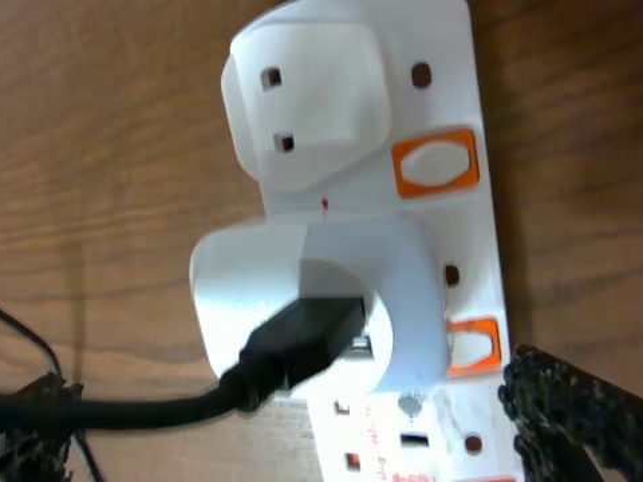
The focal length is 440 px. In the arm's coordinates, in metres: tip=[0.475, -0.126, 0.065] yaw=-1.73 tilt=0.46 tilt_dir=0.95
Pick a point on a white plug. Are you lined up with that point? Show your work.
White plug: at (303, 78)
Spot straight below the gripper: (353, 289)
Offset right in the picture ≈ -0.009 m
Offset up in the picture ≈ 0.071 m
Picture right, in the arm's axes = (cos(yaw), sin(yaw)) = (cos(-1.73), sin(-1.73)) = (-0.159, -0.987)
Picture up, in the arm's axes = (-sin(yaw), cos(yaw)) = (0.987, -0.159)
Move = offset right × picture right + offset up × picture up = -0.009 × (-0.159, -0.987) + 0.071 × (0.987, -0.159) = (0.072, -0.002) m
Goal = tip + move = (0.475, -0.126) + (0.072, -0.002) = (0.547, -0.128) m
Length of the move = √(0.072² + (-0.002)²) = 0.072 m
Lined up (within 0.02 m)? 0.072 ≥ 0.02, so no
